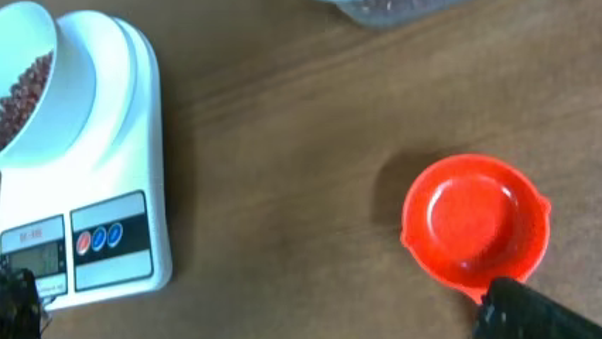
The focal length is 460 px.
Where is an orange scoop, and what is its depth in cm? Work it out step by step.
Location: (474, 236)
Opposite edges: (438, 279), (512, 168)
Apparent size = √((512 − 438)² + (279 − 168)²) = 133 px
True size ≈ 5.9 cm
Distance from the camera = focal length × true size / apparent size = 460 × 5.9 / 133 = 20.4 cm
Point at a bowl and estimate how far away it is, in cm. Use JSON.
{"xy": [19, 34], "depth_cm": 34.1}
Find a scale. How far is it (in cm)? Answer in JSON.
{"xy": [81, 228], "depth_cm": 31.6}
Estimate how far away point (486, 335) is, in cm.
9.4
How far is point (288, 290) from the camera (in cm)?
25.6
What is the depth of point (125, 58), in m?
0.325
